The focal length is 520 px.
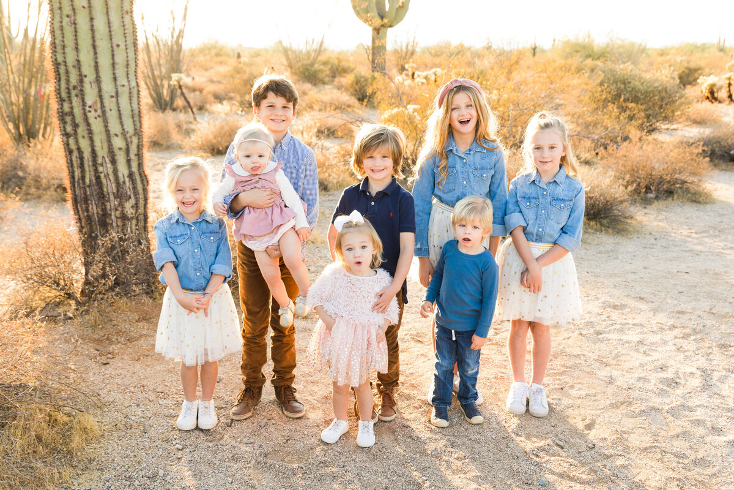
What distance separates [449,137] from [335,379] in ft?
4.84

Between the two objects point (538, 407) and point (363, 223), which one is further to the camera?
point (538, 407)

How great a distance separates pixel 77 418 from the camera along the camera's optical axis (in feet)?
8.98

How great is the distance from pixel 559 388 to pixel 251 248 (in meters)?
2.18

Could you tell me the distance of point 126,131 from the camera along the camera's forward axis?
3938 mm

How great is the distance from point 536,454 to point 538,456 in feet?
0.05

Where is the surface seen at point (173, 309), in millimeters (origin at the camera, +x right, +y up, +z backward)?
(-1013, -335, -2742)

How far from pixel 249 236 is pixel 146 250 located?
74.6 inches

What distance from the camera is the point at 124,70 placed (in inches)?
151

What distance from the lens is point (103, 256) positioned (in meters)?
4.08

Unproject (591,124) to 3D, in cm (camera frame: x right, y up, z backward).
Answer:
(451, 242, -1055)

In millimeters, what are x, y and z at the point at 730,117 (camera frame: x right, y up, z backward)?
(9756, 3427, -14078)

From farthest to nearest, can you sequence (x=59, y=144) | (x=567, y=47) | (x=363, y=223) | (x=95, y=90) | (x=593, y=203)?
(x=567, y=47), (x=59, y=144), (x=593, y=203), (x=95, y=90), (x=363, y=223)

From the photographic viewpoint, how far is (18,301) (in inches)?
165

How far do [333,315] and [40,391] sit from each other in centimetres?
163

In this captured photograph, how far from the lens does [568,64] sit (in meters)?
15.7

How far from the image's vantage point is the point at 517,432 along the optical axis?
2930 millimetres

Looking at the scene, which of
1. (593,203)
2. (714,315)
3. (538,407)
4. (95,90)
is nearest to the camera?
(538,407)

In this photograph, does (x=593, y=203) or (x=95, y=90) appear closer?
(x=95, y=90)

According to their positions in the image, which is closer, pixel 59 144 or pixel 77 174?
pixel 77 174

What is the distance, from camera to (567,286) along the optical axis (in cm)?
299

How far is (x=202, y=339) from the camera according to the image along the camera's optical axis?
275cm

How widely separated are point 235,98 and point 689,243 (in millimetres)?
13398
